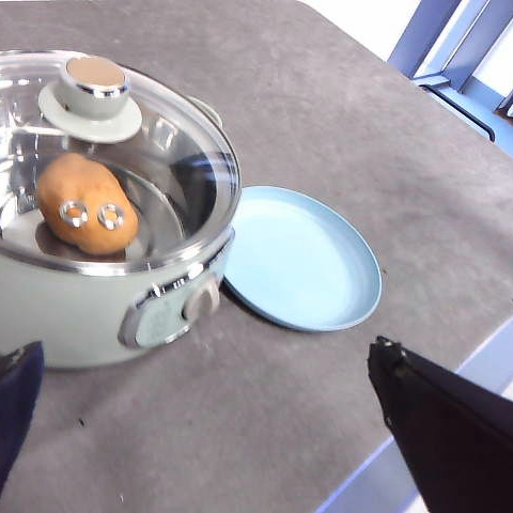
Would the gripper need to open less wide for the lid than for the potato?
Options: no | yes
no
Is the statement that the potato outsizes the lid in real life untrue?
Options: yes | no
yes
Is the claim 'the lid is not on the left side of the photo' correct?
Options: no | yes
no
